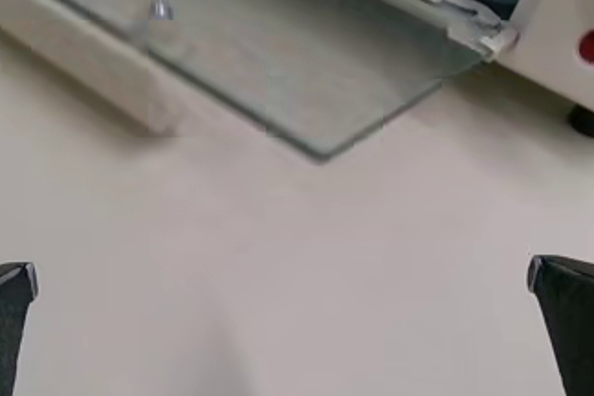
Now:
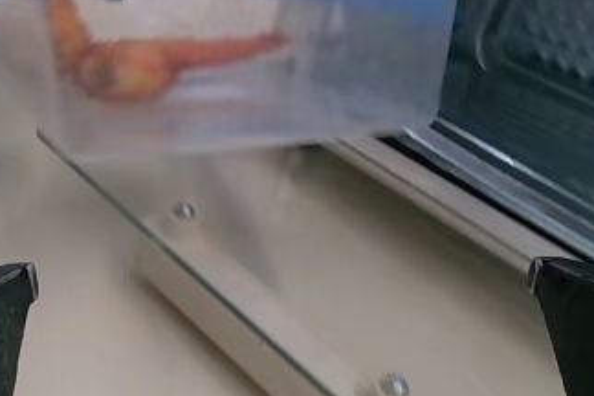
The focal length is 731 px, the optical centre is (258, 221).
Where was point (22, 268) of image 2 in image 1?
on the gripper
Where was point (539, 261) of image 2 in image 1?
on the gripper
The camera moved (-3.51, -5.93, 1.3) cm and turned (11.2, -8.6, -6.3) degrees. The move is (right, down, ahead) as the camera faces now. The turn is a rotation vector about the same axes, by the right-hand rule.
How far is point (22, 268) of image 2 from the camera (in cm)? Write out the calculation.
In image 1: it moves with the camera, so can't triangulate
Depth ≈ 9.9 cm
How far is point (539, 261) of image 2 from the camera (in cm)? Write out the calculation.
In image 1: it moves with the camera, so can't triangulate
Depth ≈ 10.3 cm
